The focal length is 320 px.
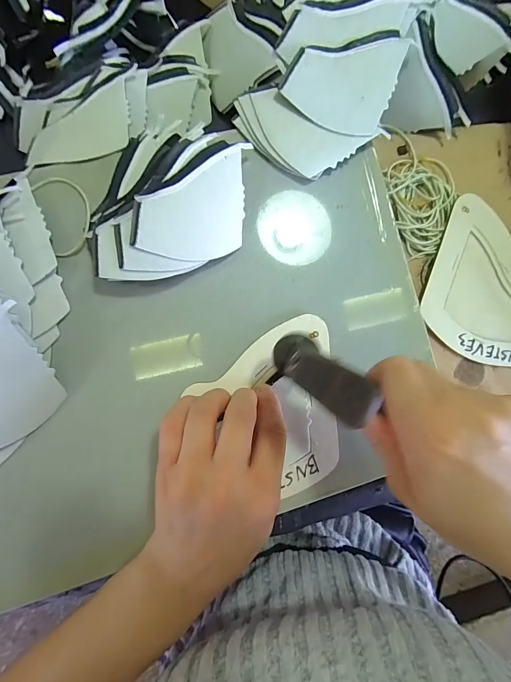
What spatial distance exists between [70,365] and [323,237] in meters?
0.210

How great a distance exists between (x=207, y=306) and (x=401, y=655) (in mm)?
228

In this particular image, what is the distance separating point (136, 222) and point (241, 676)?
259 millimetres

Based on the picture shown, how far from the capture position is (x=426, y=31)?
245 millimetres

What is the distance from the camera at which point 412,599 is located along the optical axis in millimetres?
265

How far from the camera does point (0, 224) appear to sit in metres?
0.206

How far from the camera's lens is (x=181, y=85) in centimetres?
26.3

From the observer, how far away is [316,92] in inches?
9.19

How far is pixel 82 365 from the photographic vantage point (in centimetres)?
22.6

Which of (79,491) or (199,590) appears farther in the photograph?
(79,491)

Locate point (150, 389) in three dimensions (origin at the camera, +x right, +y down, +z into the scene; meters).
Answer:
(-0.076, 0.035, 0.232)

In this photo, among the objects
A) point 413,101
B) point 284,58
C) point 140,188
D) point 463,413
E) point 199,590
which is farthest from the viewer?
point 413,101

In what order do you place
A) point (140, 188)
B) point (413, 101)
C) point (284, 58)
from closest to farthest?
point (140, 188) < point (284, 58) < point (413, 101)

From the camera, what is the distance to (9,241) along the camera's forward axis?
0.677ft

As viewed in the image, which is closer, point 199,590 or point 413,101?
point 199,590

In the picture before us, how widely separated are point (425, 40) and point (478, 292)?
0.203 m

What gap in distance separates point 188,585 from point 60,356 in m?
0.167

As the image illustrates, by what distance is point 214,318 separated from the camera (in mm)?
242

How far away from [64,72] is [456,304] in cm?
37.3

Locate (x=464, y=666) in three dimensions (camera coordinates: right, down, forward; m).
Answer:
(0.100, 0.157, 0.154)

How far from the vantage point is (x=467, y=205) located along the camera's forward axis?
27.8 centimetres

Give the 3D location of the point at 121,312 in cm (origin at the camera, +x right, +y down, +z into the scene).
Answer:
(-9.6, -2.0, 23.0)

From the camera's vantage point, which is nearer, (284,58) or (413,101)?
(284,58)
